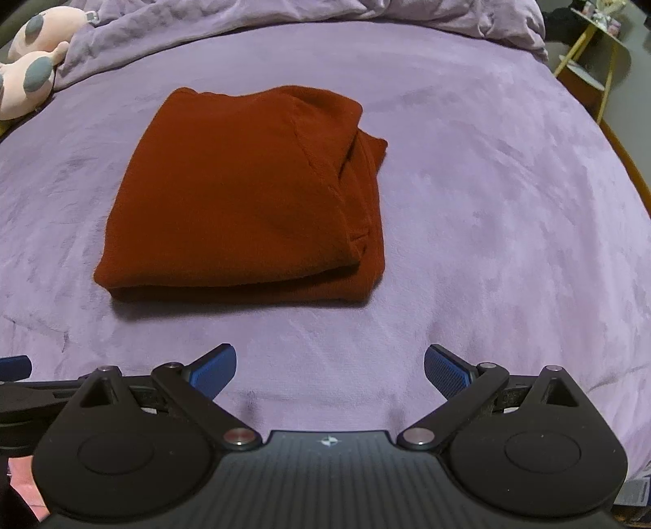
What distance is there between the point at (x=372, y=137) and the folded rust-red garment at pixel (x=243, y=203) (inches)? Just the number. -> 6.5
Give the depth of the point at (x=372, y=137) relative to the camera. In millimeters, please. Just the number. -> 292
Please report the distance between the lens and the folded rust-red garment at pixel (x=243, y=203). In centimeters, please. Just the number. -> 20.4
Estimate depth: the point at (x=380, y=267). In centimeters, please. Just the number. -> 22.1
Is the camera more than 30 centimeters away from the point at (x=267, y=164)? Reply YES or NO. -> NO
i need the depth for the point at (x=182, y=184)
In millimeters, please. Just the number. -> 208
